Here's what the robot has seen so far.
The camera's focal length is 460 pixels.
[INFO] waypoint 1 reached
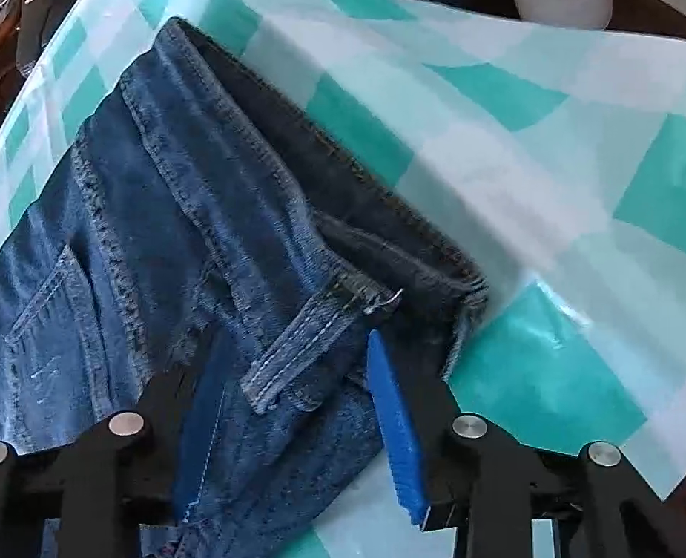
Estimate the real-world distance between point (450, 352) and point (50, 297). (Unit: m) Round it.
Around 0.20 metres
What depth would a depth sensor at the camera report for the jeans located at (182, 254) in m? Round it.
Around 0.17 metres
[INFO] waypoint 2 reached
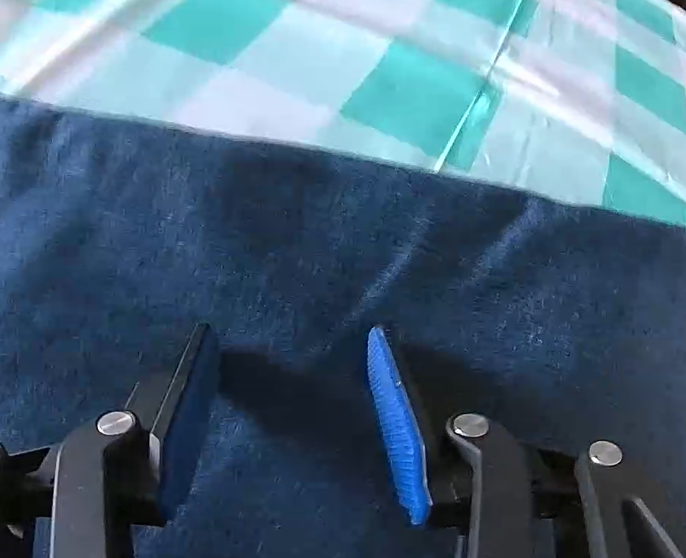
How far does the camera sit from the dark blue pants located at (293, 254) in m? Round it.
Around 0.13 metres
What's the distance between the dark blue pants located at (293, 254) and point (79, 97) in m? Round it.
Around 0.13 metres
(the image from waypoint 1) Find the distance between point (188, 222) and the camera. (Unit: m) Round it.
Around 0.17 metres
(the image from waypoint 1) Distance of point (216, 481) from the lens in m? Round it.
Around 0.15 metres
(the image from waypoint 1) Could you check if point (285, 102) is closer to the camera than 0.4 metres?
Yes
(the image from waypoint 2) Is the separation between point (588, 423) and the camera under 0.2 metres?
Yes
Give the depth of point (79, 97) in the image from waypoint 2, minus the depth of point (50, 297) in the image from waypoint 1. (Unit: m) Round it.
-0.04 metres
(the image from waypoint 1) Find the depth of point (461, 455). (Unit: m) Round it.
Around 0.07 metres
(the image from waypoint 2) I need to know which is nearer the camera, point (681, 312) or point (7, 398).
Point (7, 398)
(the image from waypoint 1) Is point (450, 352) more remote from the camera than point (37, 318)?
No
